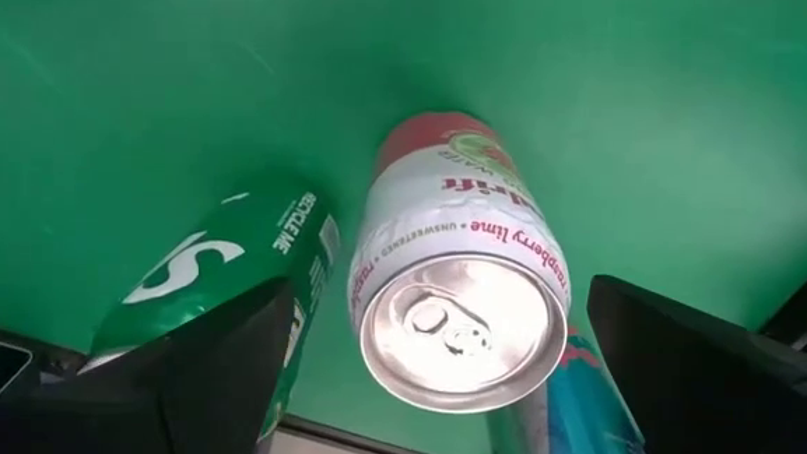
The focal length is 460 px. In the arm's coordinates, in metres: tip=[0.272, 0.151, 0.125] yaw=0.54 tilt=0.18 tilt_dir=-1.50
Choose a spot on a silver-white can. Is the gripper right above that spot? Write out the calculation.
Silver-white can: pixel (459, 275)
Going straight down, the gripper lands at: (452, 278)
Offset right in the image: about 0.002 m
Offset up in the image: about 0.001 m
Image right, in the arm's axes = (cos(yaw), sin(yaw)) = (cos(0.54), sin(0.54)) = (0.858, 0.514)
Image up, in the arm's axes = (-sin(yaw), cos(yaw)) = (-0.514, 0.858)
Move = offset right * image right + offset up * image up = 0.002 * (0.858, 0.514) + 0.001 * (-0.514, 0.858) = (0.001, 0.002) m
New position = tip + move = (0.272, 0.151) + (0.001, 0.002) = (0.273, 0.153) m
Length of the move = sqrt(0.001^2 + 0.002^2) = 0.002 m
Lined up (within 0.02 m)? 0.002 < 0.02, so yes
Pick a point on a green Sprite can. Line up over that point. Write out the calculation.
Green Sprite can: pixel (266, 236)
Going straight down, the gripper lands at: (452, 278)
Offset right in the image: about -0.070 m
Offset up in the image: about -0.020 m (as if seen from straight overhead; perspective puts the point's pixel above the landing spot)
Image right, in the arm's axes = (cos(yaw), sin(yaw)) = (cos(0.54), sin(0.54)) = (0.858, 0.514)
Image up, in the arm's axes = (-sin(yaw), cos(yaw)) = (-0.514, 0.858)
Move = offset right * image right + offset up * image up = -0.070 * (0.858, 0.514) + (-0.020) * (-0.514, 0.858) = (-0.050, -0.053) m
New position = tip + move = (0.272, 0.151) + (-0.050, -0.053) = (0.222, 0.098) m
Length of the move = sqrt((-0.050)^2 + (-0.053)^2) = 0.073 m
Lined up already (within 0.02 m)? 0.073 >= 0.02, so no
